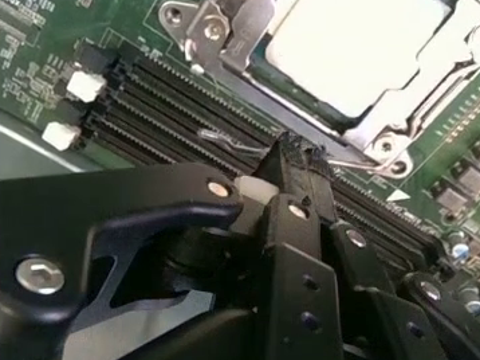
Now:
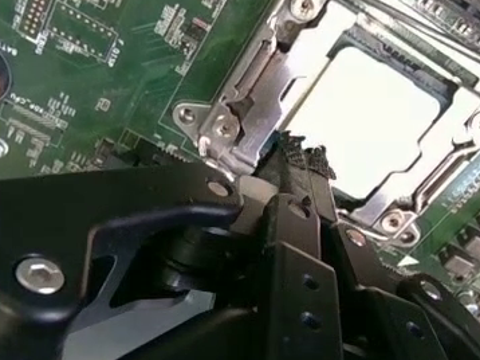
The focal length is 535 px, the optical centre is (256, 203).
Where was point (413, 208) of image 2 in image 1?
[407, 133]
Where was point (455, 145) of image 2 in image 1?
[454, 64]
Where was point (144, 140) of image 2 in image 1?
[127, 43]
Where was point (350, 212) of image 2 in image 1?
[342, 134]
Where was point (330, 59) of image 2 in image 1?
out of view
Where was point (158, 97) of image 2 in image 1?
out of view
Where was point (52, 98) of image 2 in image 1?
out of view
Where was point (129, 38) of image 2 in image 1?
out of view
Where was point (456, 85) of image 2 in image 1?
out of view
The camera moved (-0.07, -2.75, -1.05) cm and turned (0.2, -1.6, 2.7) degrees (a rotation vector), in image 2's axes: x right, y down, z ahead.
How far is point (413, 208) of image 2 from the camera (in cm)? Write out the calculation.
In image 1: (407, 133)
Lens distortion: small
With the camera's turn undone = (407, 133) rotated by (-0.2, 1.6, -2.7) degrees = (420, 127)
Parallax in y = 127 - 208 = -81 px
Pixels from centre = 127 - 203 = -76 px
Depth = (focal length * move down - pixels from centre * move ahead) / parallax = (535 * (-2.75) - (-76) * (-1.05)) / (-81) = (-1471.25 - 79.8) / (-81) = -1551.05 / (-81) = 19.1 cm
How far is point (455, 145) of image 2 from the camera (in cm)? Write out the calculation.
In image 1: (454, 64)
Lens distortion: small
With the camera's turn undone = (454, 64) rotated by (-0.2, 1.6, -2.7) degrees = (464, 55)
Parallax in y = 55 - 145 = -90 px
Pixels from centre = 55 - 203 = -148 px
Depth = (focal length * move down - pixels from centre * move ahead) / parallax = (535 * (-2.75) - (-148) * (-1.05)) / (-90) = (-1471.25 - 155.4) / (-90) = -1626.65 / (-90) = 18.1 cm
